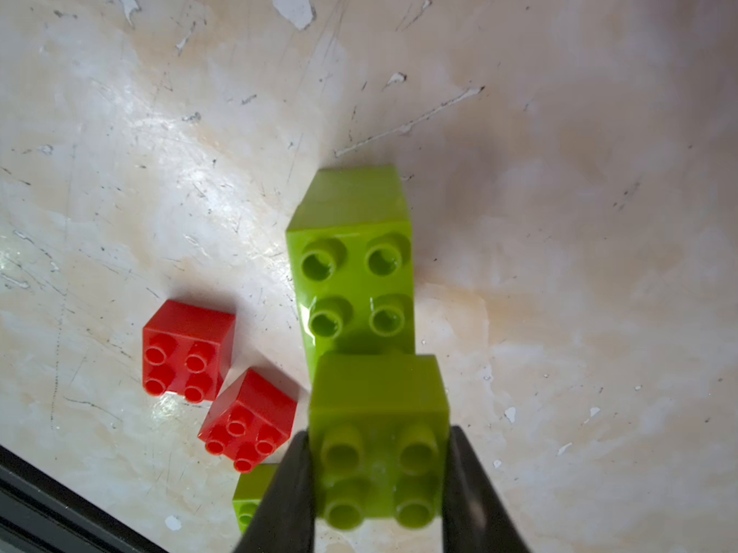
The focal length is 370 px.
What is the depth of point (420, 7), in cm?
12.2
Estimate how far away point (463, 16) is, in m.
0.123
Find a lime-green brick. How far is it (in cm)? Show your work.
Pixel: (376, 400)
Opposite edges: (309, 440), (446, 442)
Size in the image = sqrt((446 - 309)**2 + (442 - 440)**2) = 137 px
Real size ~ 3.0 cm
Distance = focal length * real size / size in the image = 370 * 3.0 / 137 = 8.1 cm
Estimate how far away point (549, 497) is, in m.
0.218
